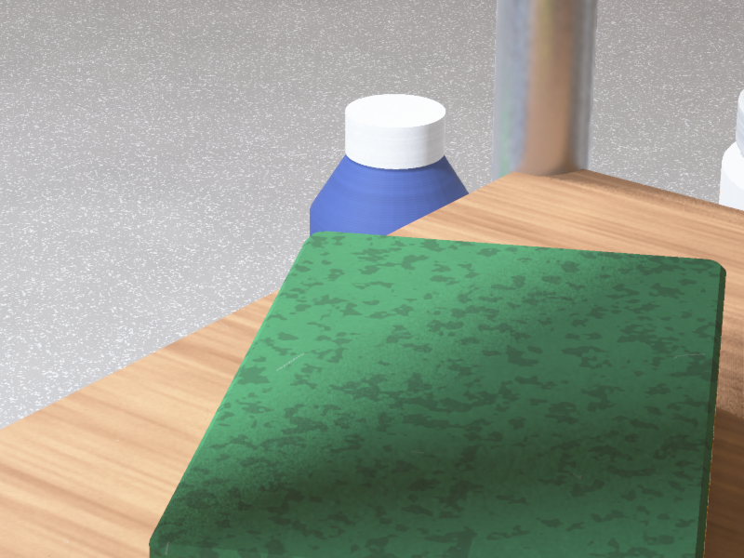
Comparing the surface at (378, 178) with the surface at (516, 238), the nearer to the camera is the surface at (516, 238).
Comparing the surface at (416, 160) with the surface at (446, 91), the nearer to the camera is the surface at (416, 160).
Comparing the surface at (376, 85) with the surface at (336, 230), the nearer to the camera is the surface at (336, 230).
